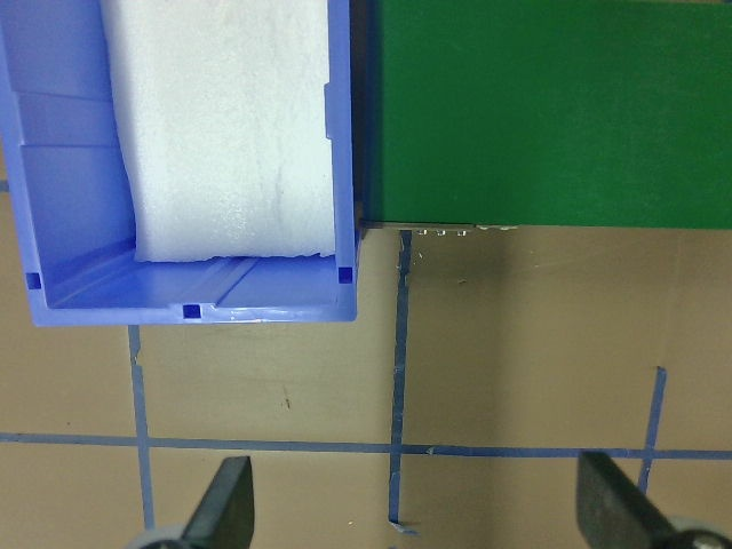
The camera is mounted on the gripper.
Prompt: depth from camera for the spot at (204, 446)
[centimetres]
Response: about 50.5cm

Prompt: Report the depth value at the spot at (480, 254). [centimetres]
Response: about 45.8cm

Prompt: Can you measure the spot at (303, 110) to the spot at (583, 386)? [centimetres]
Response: about 34.6cm

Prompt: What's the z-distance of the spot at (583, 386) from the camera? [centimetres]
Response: about 48.7cm

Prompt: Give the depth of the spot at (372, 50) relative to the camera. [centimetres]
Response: about 34.9cm

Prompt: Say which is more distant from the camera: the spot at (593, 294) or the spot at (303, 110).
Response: the spot at (593, 294)

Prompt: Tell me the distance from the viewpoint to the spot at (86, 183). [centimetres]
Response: about 36.4cm

